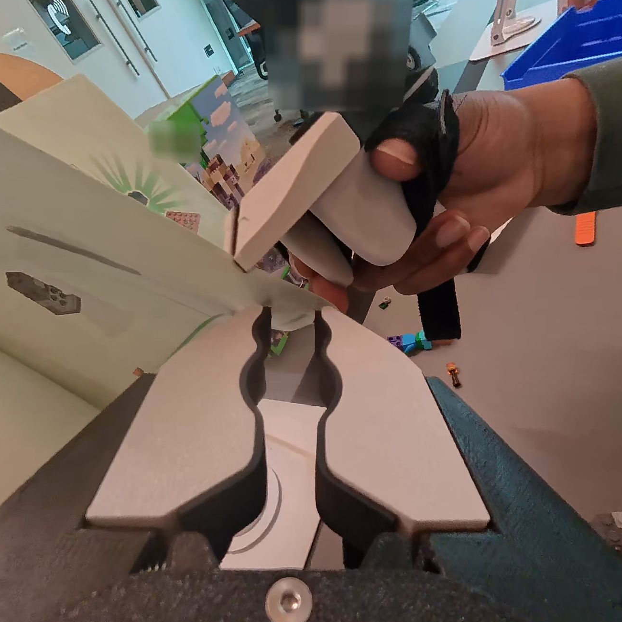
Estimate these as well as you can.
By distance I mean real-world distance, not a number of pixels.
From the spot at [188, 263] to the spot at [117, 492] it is 3.0 in.
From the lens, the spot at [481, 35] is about 38.4 in away.
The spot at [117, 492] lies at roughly 2.5 in from the camera.
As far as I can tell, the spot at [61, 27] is 157.8 in from the camera.
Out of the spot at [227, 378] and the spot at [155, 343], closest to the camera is the spot at [227, 378].
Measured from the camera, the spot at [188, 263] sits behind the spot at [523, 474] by 2.1 in.
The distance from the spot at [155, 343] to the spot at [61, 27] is 209.4 in.
